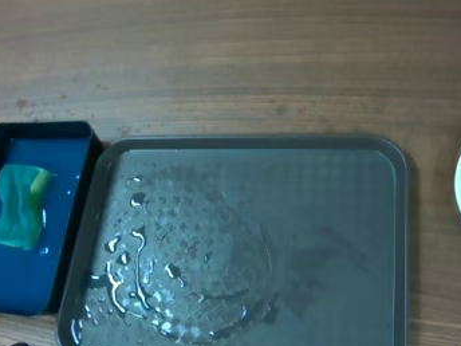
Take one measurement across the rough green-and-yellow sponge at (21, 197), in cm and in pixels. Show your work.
True span ≈ 11.3 cm
Edge pixels: (10, 246), (28, 166)
Span in pixels = √((28 - 10)² + (246 - 166)²) = 82 px
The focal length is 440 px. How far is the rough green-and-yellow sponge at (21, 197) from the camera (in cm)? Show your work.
Depth = focal length · true span / span in pixels = 440 · 11.3 / 82 = 60.6 cm
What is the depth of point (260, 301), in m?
0.493
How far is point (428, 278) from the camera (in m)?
0.460
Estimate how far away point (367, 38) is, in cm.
58.3
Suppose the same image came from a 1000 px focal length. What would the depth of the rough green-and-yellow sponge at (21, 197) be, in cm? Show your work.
Depth = focal length · true span / span in pixels = 1000 · 11.3 / 82 = 137.8 cm
